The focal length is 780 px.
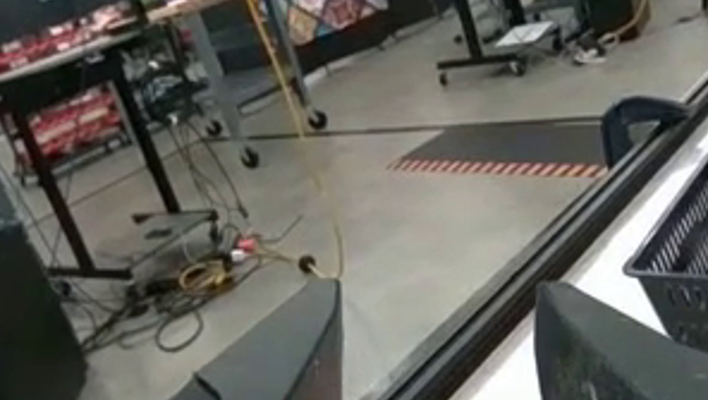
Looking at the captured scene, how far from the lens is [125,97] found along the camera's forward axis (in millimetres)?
3519

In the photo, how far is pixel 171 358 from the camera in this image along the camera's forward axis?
2.637m

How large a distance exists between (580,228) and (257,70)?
4.766 meters

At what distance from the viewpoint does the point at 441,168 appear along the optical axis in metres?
3.516

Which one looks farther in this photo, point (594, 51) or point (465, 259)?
point (594, 51)

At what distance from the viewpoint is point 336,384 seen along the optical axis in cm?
9.6

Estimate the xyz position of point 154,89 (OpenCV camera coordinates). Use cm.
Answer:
(-114.9, -63.6, 448.1)

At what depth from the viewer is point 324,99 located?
5541 millimetres

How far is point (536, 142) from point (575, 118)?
0.262m

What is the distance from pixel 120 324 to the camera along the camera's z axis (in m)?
3.026

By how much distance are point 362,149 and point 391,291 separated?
167.2 cm

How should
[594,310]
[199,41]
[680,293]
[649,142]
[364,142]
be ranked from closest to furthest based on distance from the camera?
[594,310], [680,293], [649,142], [364,142], [199,41]

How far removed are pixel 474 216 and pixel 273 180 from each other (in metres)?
1.524

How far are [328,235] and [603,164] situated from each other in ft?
3.714

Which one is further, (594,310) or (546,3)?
(546,3)

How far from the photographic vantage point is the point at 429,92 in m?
4.761

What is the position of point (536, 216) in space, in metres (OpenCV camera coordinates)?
(0.655, 0.059, 2.765)

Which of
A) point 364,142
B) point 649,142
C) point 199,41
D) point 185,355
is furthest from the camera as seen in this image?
point 199,41

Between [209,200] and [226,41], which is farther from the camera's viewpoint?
[226,41]

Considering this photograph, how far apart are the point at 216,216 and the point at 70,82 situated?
83.3 cm

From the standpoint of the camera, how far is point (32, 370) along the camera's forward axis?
228.4 cm

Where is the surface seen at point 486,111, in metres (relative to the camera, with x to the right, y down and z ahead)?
(0.705, -0.470, 4.092)

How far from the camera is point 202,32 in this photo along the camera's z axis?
4.599 metres
